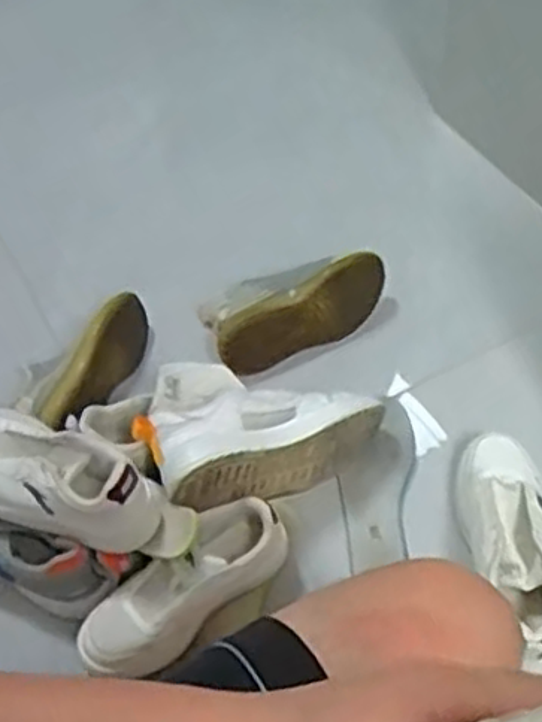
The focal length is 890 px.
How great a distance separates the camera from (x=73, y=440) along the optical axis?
91.2 centimetres

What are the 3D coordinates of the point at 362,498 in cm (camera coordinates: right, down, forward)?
(10.8, 16.4, 105.6)

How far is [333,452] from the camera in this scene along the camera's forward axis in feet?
3.461

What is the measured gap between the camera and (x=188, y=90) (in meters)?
1.476

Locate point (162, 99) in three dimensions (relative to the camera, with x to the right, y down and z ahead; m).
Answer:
(-0.178, -0.426, 1.460)

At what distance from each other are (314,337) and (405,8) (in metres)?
0.735

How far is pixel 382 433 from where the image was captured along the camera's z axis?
111.7 cm

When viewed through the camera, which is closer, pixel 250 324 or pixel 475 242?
pixel 250 324

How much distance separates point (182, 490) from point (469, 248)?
65.7 cm

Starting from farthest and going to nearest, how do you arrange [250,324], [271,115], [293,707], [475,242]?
1. [271,115]
2. [475,242]
3. [250,324]
4. [293,707]

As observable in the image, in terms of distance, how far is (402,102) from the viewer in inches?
60.59

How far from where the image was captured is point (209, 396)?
101.8 centimetres

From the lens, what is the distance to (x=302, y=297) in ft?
3.889

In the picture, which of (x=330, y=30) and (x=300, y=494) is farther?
(x=330, y=30)

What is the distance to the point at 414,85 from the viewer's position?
1549 mm

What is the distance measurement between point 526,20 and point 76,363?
3.109 ft

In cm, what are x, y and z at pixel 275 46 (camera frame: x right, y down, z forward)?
(0.8, -56.3, 161.4)

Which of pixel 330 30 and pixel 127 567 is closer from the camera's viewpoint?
pixel 127 567

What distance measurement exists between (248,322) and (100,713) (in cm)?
87.0

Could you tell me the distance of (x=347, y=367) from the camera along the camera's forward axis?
1.207 m

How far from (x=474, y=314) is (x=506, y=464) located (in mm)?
304

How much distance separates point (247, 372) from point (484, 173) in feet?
1.783

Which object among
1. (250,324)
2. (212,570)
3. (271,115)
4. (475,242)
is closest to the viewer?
(212,570)
